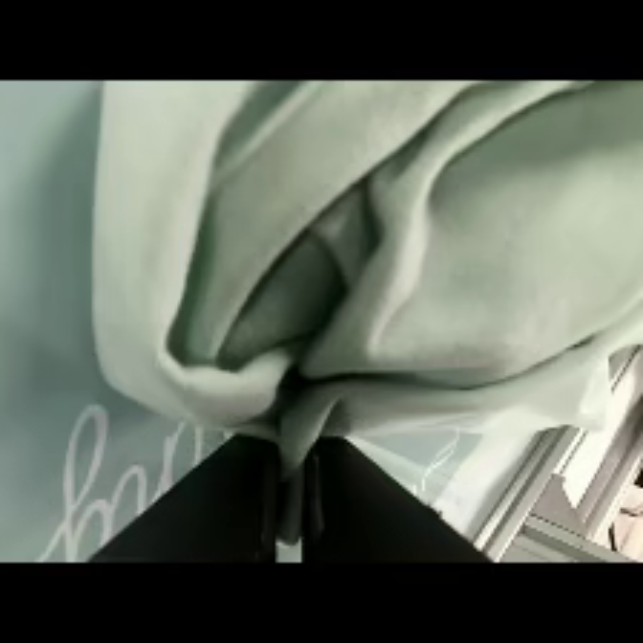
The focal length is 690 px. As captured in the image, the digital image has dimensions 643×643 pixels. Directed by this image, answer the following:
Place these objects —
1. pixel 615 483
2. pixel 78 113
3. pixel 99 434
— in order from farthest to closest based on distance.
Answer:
1. pixel 615 483
2. pixel 99 434
3. pixel 78 113

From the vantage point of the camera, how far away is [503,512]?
336 mm

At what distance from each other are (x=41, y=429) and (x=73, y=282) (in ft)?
0.099

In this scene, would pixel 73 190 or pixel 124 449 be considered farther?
pixel 124 449

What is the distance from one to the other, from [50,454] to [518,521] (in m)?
0.254

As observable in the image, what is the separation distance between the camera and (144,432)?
0.154 metres

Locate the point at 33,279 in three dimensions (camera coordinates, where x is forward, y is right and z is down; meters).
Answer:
(0.128, -0.049, -0.010)

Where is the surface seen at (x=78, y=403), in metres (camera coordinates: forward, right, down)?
(0.140, -0.045, 0.014)

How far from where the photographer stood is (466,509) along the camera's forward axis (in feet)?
1.018

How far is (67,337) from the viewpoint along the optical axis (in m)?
0.134

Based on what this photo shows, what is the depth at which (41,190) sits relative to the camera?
124 millimetres

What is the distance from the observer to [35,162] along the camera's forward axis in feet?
0.402

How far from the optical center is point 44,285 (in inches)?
5.11

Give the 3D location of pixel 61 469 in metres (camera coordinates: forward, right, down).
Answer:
(0.143, -0.049, 0.028)

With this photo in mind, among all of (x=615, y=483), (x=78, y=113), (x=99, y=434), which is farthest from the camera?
(x=615, y=483)

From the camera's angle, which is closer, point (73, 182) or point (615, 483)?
point (73, 182)

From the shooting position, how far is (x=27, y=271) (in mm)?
127

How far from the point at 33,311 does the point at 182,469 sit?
5.7cm

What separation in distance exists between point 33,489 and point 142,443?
0.025m

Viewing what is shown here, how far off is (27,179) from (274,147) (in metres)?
0.044

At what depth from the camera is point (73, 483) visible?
0.146 m

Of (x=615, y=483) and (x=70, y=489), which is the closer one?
(x=70, y=489)

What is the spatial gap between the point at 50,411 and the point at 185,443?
3.6cm
